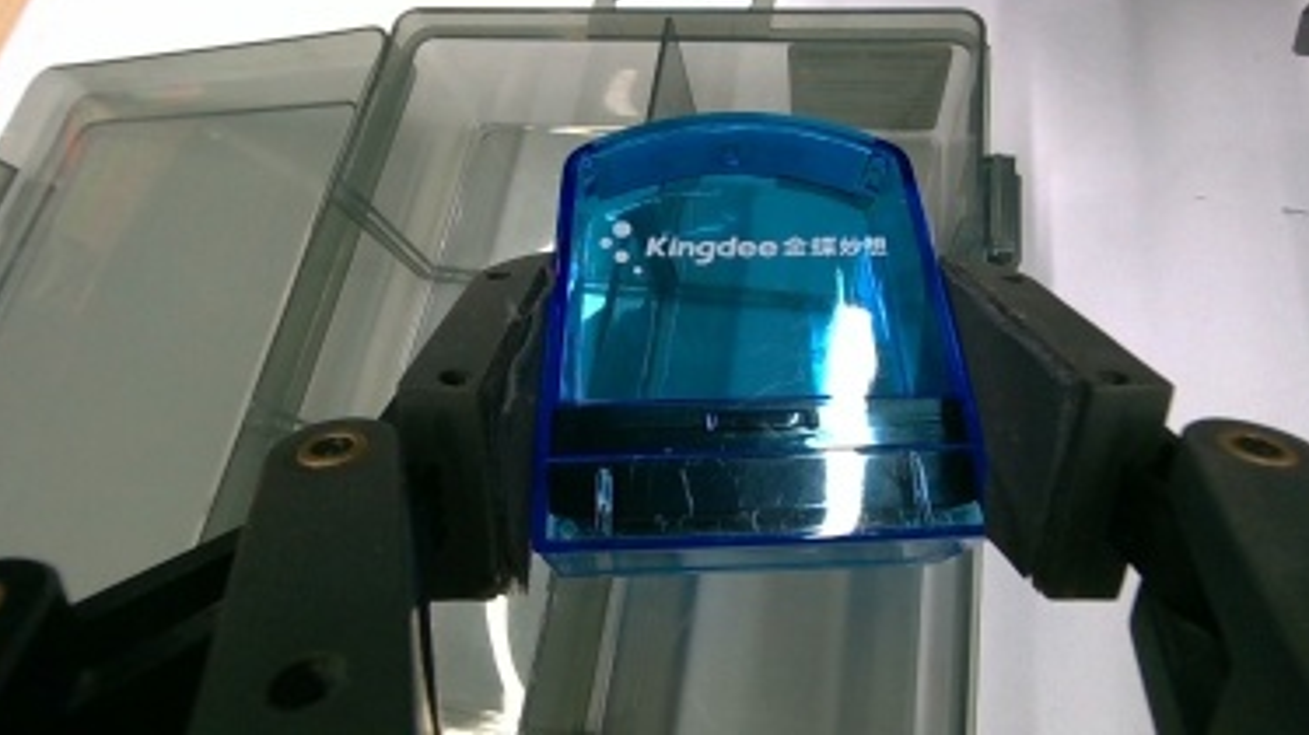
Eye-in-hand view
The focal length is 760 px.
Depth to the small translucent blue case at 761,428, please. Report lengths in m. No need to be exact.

Roughly 0.09 metres.

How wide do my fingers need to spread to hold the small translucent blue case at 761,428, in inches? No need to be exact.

The small translucent blue case at 761,428: about 2 inches.

